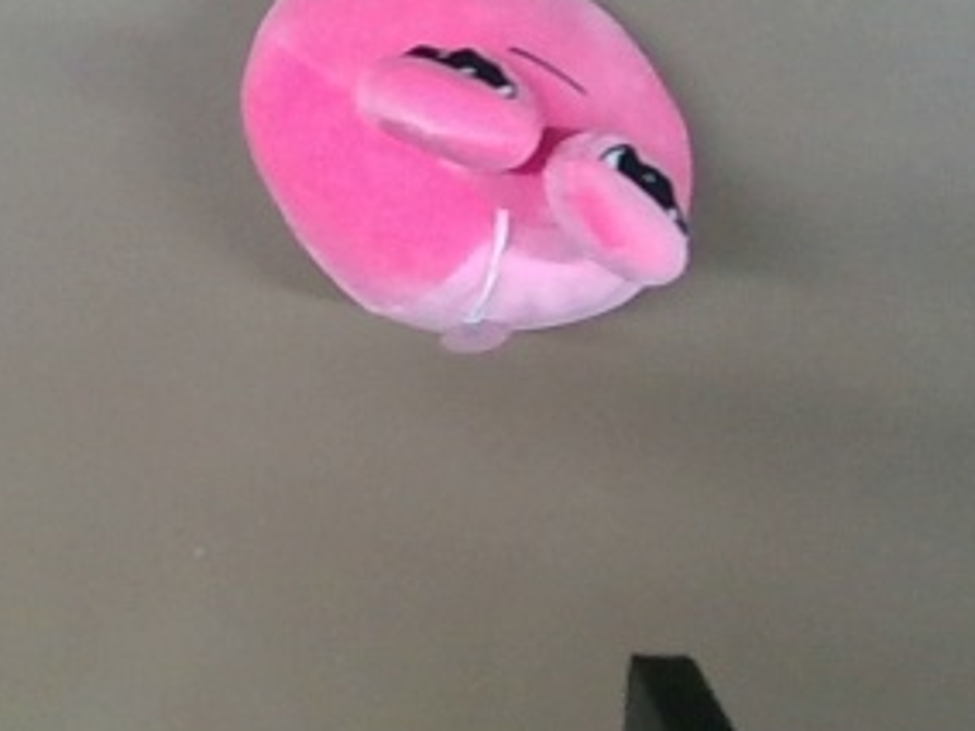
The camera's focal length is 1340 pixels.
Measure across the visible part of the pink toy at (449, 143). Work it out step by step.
Real size ≈ 15.3 cm
Endpoints: (290, 218), (641, 53)
Size in pixels = √((641 − 290)² + (218 − 53)²) = 388 px
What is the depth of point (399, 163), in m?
0.48
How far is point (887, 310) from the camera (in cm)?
59.8
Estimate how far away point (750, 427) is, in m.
0.62
